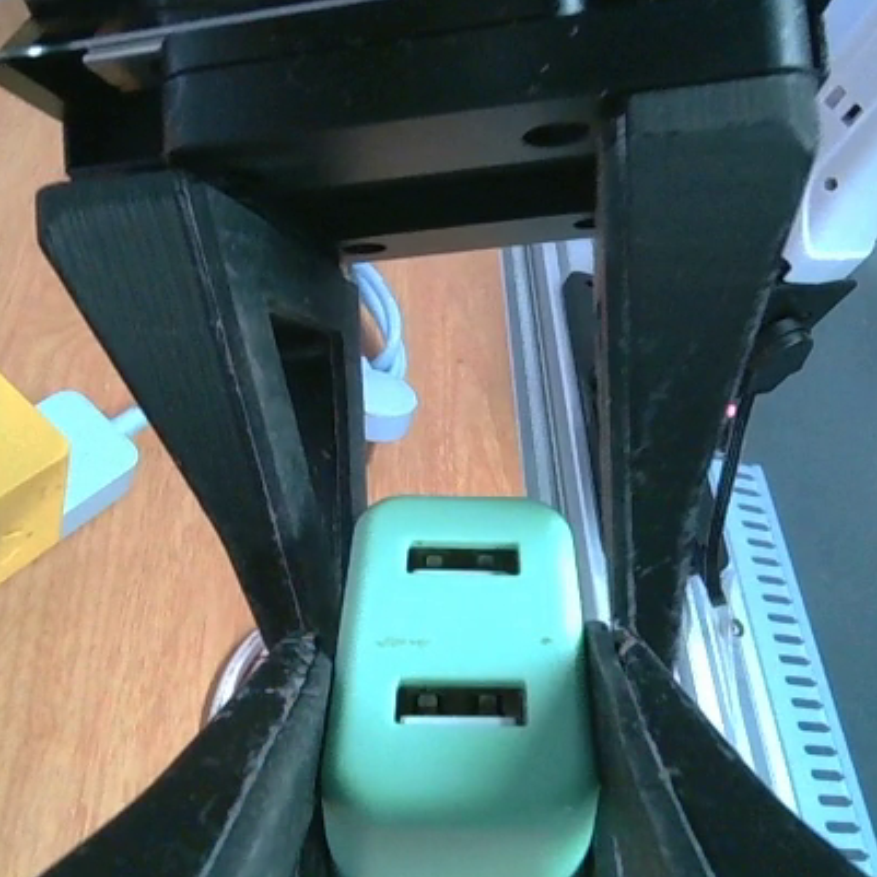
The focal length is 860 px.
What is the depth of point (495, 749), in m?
0.078
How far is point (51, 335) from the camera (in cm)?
37.9
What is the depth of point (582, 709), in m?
0.082
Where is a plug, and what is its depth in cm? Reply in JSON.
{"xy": [458, 775], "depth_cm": 7.7}
